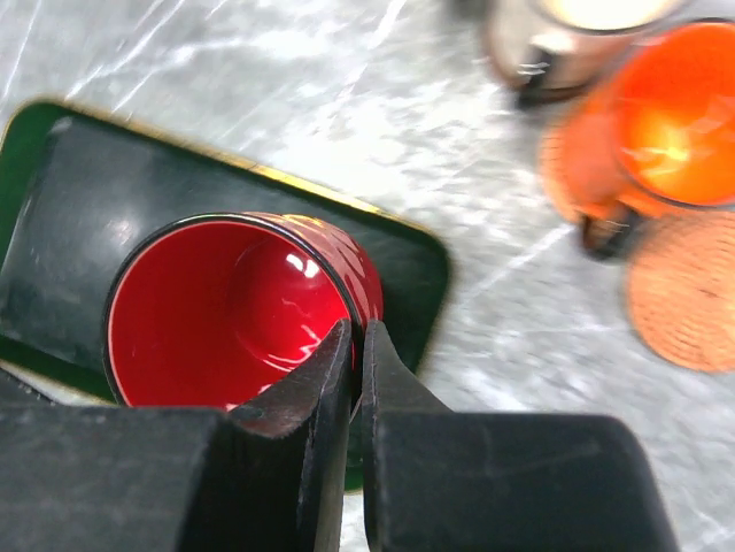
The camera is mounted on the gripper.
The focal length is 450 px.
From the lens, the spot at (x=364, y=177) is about 310 mm away.
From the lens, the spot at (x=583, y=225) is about 281 mm away.
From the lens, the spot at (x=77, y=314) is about 320 mm away.
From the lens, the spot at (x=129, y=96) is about 316 mm away.
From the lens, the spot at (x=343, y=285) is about 137 mm away.
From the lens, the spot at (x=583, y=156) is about 250 mm away.
